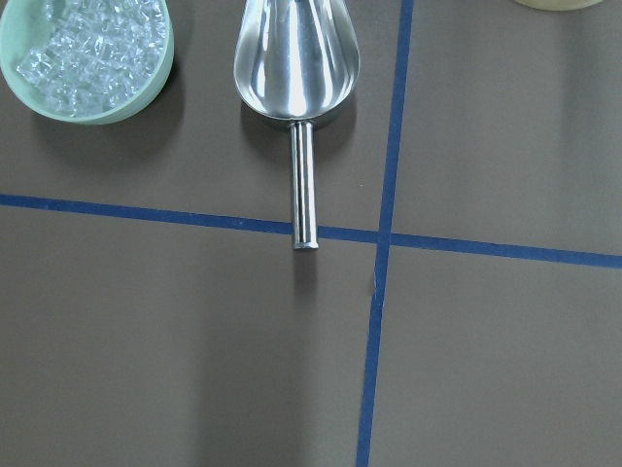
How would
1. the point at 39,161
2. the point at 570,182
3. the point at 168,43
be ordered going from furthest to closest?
the point at 39,161 → the point at 570,182 → the point at 168,43

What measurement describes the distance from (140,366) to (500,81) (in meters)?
0.38

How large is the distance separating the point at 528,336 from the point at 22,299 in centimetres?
41.4

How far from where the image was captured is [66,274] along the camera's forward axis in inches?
14.86

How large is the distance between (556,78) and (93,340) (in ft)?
1.43

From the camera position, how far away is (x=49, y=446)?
0.36 metres

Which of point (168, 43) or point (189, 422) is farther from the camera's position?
point (189, 422)

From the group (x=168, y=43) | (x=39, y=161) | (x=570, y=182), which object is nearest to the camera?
(x=168, y=43)

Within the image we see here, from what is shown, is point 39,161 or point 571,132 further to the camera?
point 39,161

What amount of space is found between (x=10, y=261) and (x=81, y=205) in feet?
0.25

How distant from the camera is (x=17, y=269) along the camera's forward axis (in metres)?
0.38

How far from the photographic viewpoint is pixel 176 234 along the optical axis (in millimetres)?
375

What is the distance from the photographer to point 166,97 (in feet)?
1.27

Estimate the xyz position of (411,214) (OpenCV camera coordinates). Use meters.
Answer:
(0.080, -0.014, 0.364)

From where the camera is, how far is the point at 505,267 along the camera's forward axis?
35.6cm

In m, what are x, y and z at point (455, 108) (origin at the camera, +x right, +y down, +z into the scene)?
(0.118, -0.102, 0.370)

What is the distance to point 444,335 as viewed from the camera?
354mm

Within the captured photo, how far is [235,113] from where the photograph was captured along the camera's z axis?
382 millimetres

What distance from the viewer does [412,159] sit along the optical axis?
1.208 ft

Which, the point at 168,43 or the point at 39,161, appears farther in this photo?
the point at 39,161

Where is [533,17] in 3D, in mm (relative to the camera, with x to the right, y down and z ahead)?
(184, -179, 374)

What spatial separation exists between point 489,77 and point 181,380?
0.35 meters

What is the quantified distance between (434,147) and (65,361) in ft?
1.15
